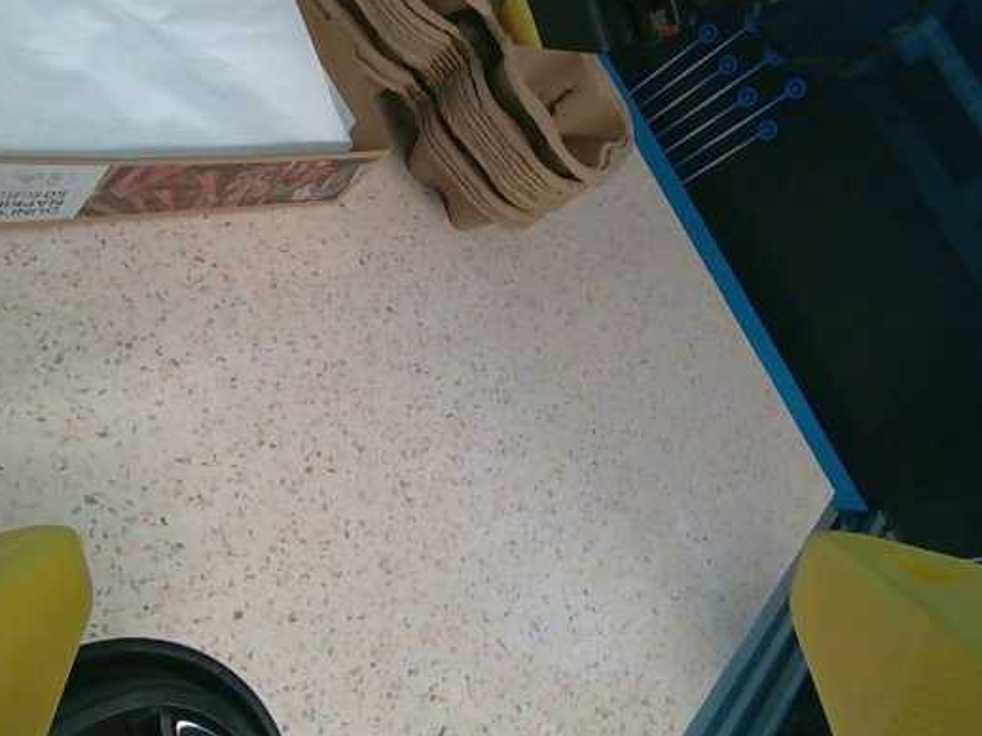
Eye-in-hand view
**Which vertical line of a 3x3 composition grid lies closer to the box at (90,4): left or right?
[A] right
[B] left**
B

**To centre the box at (90,4) in the photo, should the box at (90,4) be slid right or left, as seen from the camera?
[A] right
[B] left**
A

